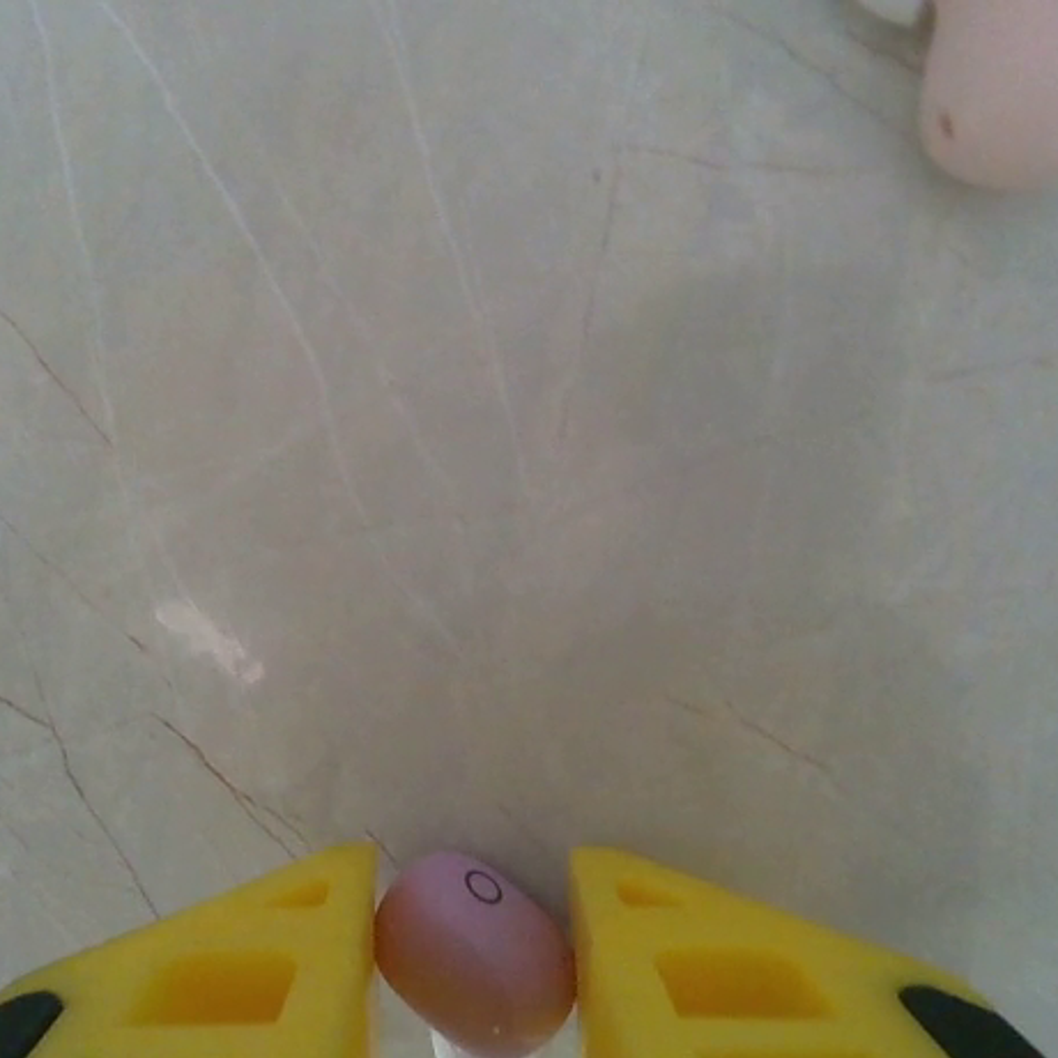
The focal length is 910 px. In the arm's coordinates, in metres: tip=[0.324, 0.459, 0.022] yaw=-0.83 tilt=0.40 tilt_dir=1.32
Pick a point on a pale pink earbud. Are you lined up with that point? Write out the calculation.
Pale pink earbud: at (1043, 81)
Going straight down, the gripper lands at: (475, 895)
Offset right in the picture ≈ 0.044 m
Offset up in the picture ≈ 0.071 m
Picture right, in the arm's axes = (cos(yaw), sin(yaw)) = (cos(-0.83), sin(-0.83)) = (0.675, -0.738)
Picture up, in the arm's axes = (-sin(yaw), cos(yaw)) = (0.738, 0.675)
Move = offset right · picture right + offset up · picture up = 0.044 · (0.675, -0.738) + 0.071 · (0.738, 0.675) = (0.082, 0.015) m
New position = tip + move = (0.324, 0.459) + (0.082, 0.015) = (0.406, 0.474) m
Distance to move = √(0.082² + 0.015²) = 0.083 m
Lined up (within 0.02 m)? 0.083 ≥ 0.02, so no
